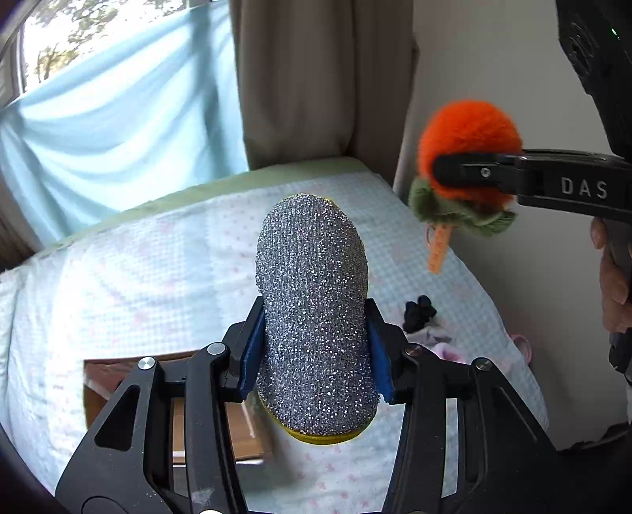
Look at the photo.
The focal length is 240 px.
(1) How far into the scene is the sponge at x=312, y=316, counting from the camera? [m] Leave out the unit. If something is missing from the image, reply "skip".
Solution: 0.088
